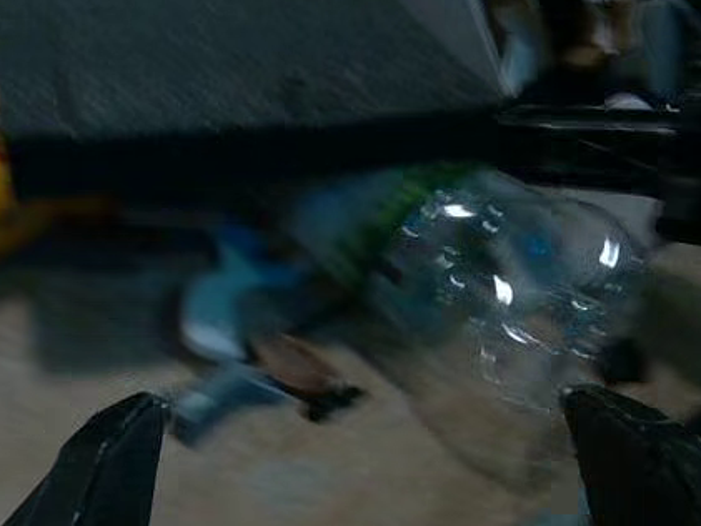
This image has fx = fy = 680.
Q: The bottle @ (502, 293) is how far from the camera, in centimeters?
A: That's 21.2 centimeters.
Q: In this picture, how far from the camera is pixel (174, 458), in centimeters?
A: Estimated at 17.4 centimeters.
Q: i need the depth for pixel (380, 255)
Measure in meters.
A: It's roughly 0.215 meters from the lens.
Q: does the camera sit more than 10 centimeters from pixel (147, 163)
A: Yes
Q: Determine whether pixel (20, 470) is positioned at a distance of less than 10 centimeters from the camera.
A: No
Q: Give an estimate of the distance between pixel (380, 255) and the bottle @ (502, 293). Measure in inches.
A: It's about 1.5 inches.
